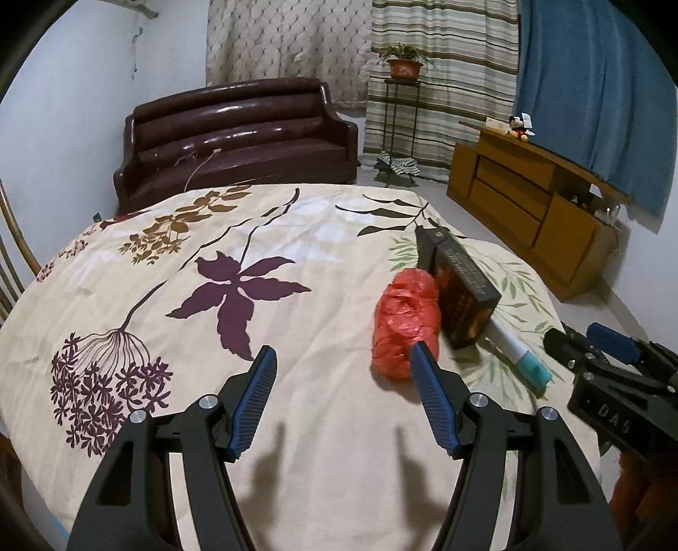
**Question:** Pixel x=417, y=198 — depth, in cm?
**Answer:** 44.6 cm

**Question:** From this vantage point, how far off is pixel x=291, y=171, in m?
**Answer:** 1.720 m

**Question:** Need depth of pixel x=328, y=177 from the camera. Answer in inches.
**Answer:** 74.9 in

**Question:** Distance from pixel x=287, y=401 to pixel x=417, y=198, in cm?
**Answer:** 41.5 cm

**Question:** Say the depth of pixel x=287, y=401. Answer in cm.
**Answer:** 14.7 cm

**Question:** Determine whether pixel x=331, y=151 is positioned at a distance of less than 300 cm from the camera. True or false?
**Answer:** True

